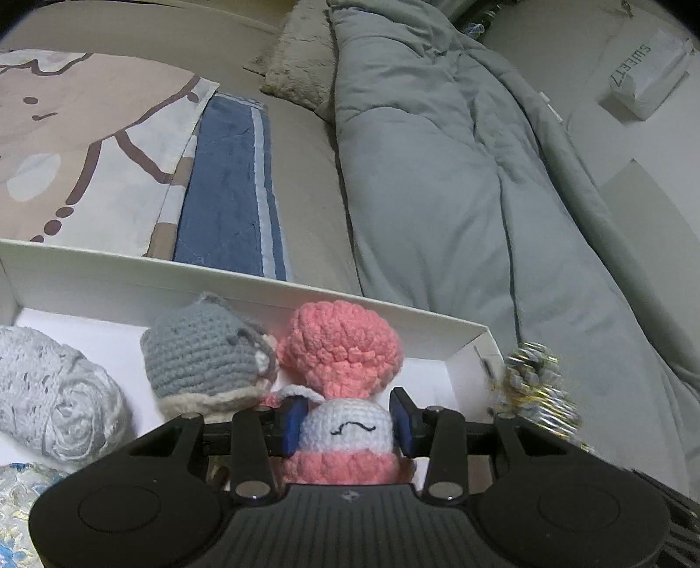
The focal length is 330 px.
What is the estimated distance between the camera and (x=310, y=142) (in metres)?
0.415

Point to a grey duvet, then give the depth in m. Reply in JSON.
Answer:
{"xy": [438, 175], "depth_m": 0.304}

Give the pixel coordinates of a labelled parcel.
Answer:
(643, 79)

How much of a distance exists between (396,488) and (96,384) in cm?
10.7

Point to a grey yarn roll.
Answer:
(53, 393)

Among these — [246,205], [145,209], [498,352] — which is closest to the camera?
[145,209]

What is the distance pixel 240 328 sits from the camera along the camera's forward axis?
129 mm

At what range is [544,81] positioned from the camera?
670 mm

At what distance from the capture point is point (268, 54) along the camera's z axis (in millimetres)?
491

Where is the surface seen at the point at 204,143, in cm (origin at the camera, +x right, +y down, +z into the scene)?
(-13.0, -15.8, 24.2)

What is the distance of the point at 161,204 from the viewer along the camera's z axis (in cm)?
18.4

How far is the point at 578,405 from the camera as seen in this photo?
0.185 m

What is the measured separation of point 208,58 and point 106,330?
57.5cm

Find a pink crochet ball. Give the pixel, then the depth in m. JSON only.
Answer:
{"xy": [346, 341], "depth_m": 0.138}

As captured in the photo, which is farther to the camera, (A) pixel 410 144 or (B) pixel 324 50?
(B) pixel 324 50

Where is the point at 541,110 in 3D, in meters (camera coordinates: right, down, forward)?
(0.373, -0.404, 0.451)

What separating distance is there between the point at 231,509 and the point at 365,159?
36.2 centimetres

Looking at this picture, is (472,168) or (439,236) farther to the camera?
(472,168)

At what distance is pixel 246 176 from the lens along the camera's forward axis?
0.863ft

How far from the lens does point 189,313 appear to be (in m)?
0.123

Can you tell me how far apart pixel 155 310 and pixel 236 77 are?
20.25 inches

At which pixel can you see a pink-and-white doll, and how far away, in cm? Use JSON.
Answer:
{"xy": [346, 437], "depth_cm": 11.1}

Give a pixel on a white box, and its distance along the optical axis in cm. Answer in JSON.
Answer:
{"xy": [245, 280], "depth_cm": 14.2}
